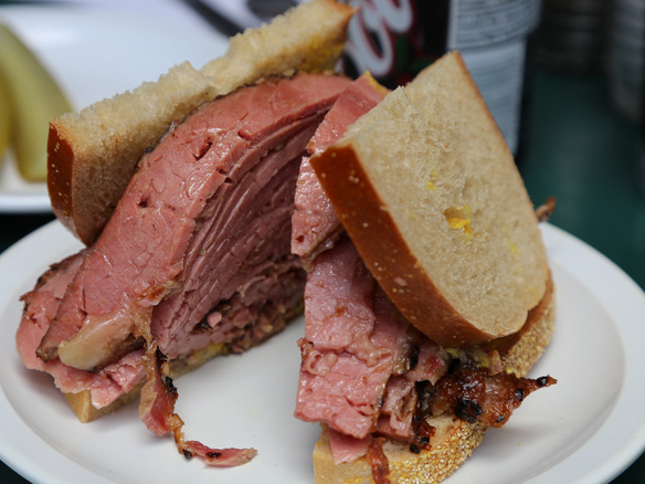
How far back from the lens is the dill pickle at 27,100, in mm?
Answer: 679 mm
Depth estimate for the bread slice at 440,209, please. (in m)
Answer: 0.436 m
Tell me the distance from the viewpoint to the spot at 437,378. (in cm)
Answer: 44.1 cm
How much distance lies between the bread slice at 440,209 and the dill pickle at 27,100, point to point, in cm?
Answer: 30.2 cm
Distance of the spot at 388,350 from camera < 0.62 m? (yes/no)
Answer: yes
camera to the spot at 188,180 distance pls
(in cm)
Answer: 45.2 cm
